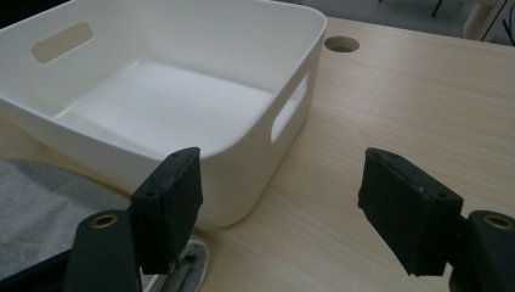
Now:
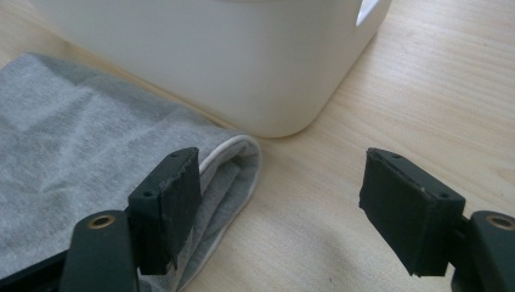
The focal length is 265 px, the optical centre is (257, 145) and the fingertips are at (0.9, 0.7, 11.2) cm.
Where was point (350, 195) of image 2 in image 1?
[283, 272]
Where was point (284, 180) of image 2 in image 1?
[231, 263]
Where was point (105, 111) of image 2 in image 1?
[78, 219]
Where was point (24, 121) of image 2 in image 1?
[4, 231]
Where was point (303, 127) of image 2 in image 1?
[244, 215]
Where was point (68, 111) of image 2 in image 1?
[45, 220]
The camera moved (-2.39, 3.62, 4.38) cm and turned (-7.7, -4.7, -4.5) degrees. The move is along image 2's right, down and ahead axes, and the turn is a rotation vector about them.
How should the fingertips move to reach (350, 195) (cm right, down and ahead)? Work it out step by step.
Match in image 1: (283, 272)
Lens distortion: small
Without the rotation = (283, 272) rotated by (7.7, 4.7, 4.5) degrees = (295, 234)
Disparity in x = 295 - 350 = -55 px
Pixels from centre = 295 - 257 = 38 px
Depth = (focal length × move right - pixels from centre × move ahead) / disparity = (265 × (-2.39) - 38 × 4.38) / (-55) = (-633.35 - 166.44) / (-55) = -799.79 / (-55) = 14.5 cm
Right of the camera = (x - centre x) × depth / focal length = (350 - 257) × 14.5 / 265 = 5.1 cm
Down from the camera = (y - centre y) × depth / focal length = (195 - 145) × 14.5 / 265 = 2.7 cm
From the fingertips = (right, down, depth) - fingertips = (5.1, 2.7, 14.5) - (0.9, 0.7, 11.2) = (4.2, 2.0, 3.3) cm
If I closed now, would that point be between the fingertips? no
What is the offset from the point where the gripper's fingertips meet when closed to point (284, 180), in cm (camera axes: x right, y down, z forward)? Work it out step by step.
Match in image 1: (231, 263)
Lens distortion: small
Without the rotation = (231, 263) rotated by (7.7, 4.7, 4.5) degrees = (246, 221)
Disparity in y = 221 - 180 = 41 px
Pixels from centre = 221 - 145 = 76 px
Depth = (focal length × move down - pixels from centre × move ahead) / disparity = (265 × 3.62 - 76 × 4.38) / 41 = (959.3 - 332.88) / 41 = 626.42 / 41 = 15.3 cm
Right of the camera = (x - centre x) × depth / focal length = (284 - 257) × 15.3 / 265 = 1.6 cm
Down from the camera = (y - centre y) × depth / focal length = (180 - 145) × 15.3 / 265 = 2.0 cm
From the fingertips = (right, down, depth) - fingertips = (1.6, 2.0, 15.3) - (0.9, 0.7, 11.2) = (0.7, 1.3, 4.1) cm
If I closed now, would that point be between the fingertips? no
